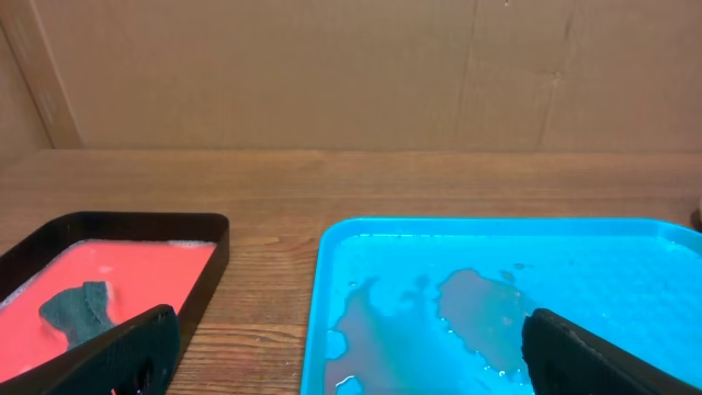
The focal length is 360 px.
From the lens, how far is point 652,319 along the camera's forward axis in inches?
11.74

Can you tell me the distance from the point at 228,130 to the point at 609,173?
62.1 centimetres

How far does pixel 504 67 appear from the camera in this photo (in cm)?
55.6

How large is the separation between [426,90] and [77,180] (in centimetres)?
55.3

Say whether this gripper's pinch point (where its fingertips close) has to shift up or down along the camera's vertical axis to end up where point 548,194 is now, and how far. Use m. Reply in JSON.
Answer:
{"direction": "up", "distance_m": 0.039}

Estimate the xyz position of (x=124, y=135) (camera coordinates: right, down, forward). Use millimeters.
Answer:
(-406, -112, 632)

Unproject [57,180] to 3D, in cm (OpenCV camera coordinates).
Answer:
(-44.0, -2.7, 52.7)

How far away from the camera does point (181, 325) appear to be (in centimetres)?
26.8

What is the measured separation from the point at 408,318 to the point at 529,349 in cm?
21.6

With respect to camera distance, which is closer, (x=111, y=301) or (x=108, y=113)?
(x=111, y=301)

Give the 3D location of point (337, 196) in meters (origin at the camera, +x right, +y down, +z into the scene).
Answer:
(-0.020, -0.002, 0.484)

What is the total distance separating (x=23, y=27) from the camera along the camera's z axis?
54.9 cm

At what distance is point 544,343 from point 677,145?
2.436 feet

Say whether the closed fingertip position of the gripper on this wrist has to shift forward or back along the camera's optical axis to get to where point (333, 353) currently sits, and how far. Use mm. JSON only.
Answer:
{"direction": "forward", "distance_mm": 176}

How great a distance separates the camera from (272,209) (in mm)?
456

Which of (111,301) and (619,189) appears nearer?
(111,301)

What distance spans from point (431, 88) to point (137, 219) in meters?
0.455

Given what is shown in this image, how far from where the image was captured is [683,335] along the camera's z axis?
0.285 metres

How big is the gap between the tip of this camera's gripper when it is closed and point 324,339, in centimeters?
20.1

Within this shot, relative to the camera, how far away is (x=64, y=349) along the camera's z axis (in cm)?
26.8

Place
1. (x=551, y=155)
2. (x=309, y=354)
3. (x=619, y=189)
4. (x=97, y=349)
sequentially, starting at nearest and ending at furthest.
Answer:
(x=97, y=349) < (x=309, y=354) < (x=619, y=189) < (x=551, y=155)

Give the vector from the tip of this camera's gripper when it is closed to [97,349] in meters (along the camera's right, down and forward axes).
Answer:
(-0.047, -0.005, -0.028)

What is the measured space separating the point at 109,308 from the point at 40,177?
38.6 centimetres

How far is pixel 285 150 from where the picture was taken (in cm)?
62.1

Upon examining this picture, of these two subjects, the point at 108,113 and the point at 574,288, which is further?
the point at 108,113

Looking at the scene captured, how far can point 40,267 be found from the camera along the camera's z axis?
34.0cm

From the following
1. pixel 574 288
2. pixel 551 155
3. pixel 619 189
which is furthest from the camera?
pixel 551 155
